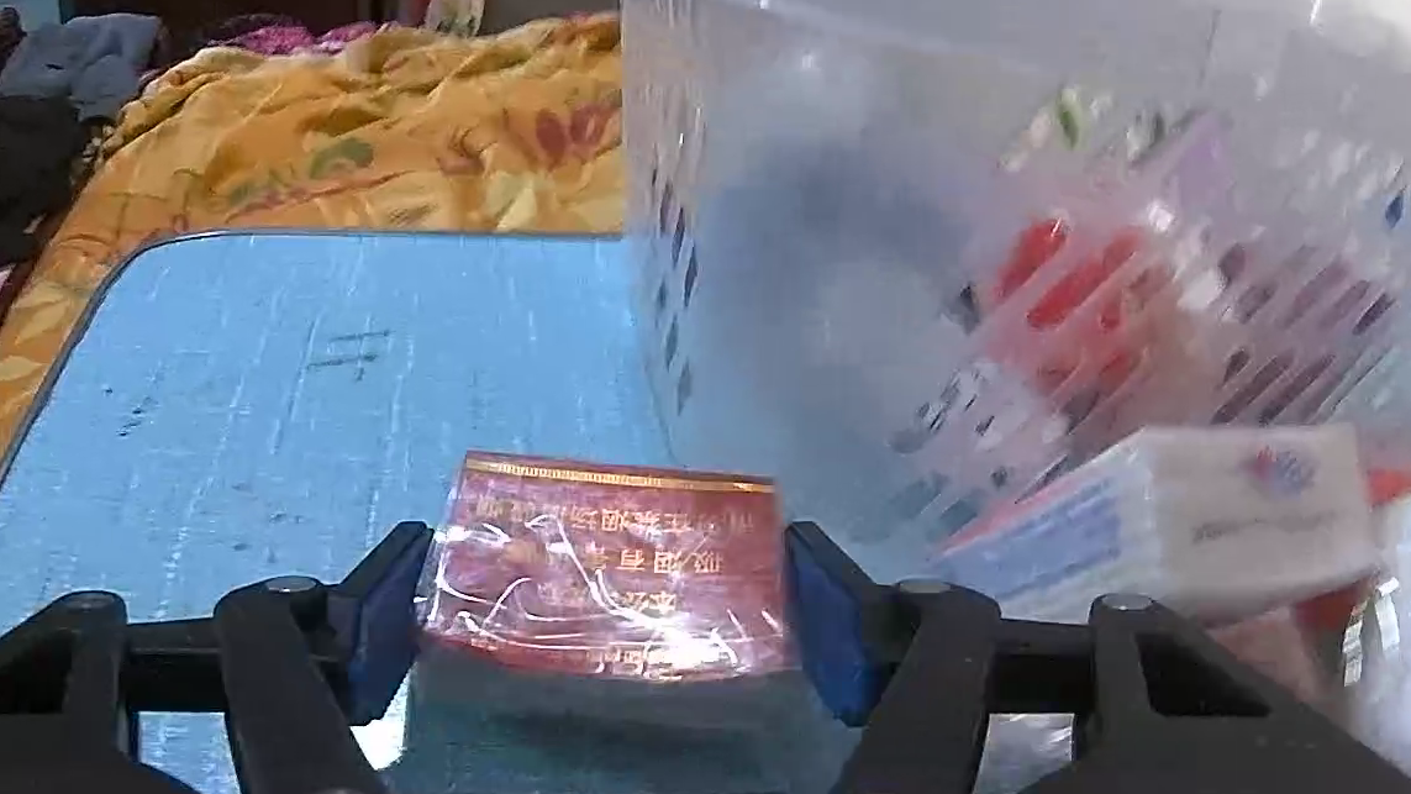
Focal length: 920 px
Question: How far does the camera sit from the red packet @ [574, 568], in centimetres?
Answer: approx. 12.9 cm

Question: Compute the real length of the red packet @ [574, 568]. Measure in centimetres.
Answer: approx. 5.1 cm

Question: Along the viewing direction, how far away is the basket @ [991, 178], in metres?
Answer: approx. 0.124 m

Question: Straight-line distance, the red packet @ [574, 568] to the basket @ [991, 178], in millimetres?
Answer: approx. 83 mm

